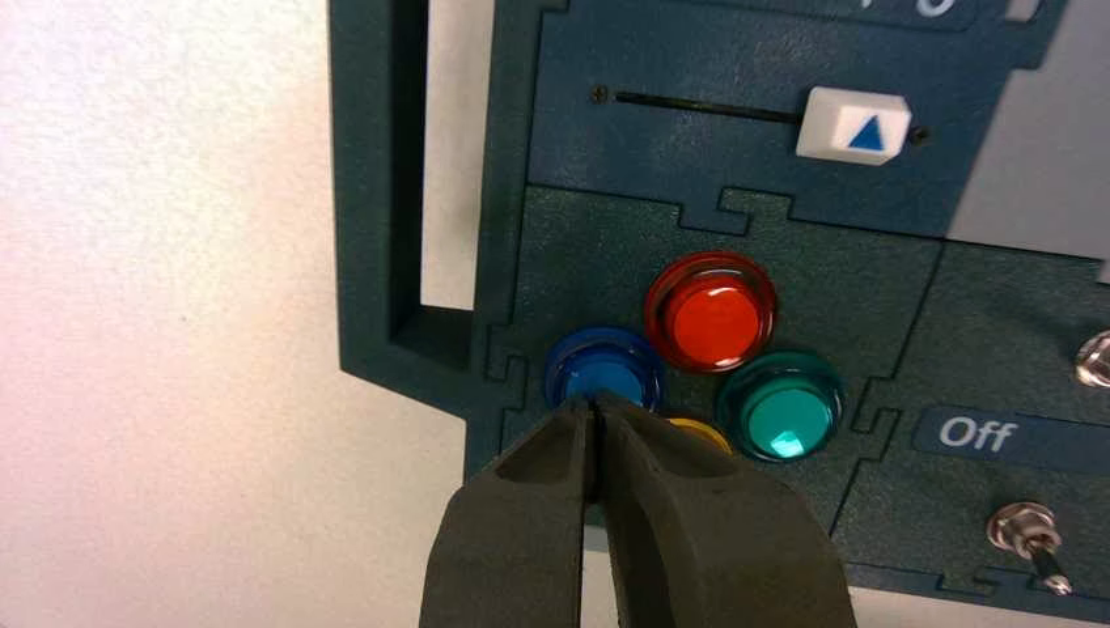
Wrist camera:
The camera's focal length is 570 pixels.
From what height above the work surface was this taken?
21.9 cm
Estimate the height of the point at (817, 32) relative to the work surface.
8.6 cm
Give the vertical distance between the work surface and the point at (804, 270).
8.6 cm
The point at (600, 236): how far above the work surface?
8.6 cm
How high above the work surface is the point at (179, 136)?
0.0 cm
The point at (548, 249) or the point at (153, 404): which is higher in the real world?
the point at (548, 249)
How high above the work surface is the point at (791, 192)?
8.6 cm
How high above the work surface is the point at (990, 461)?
8.6 cm
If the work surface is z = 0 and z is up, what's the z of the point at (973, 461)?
8.6 cm
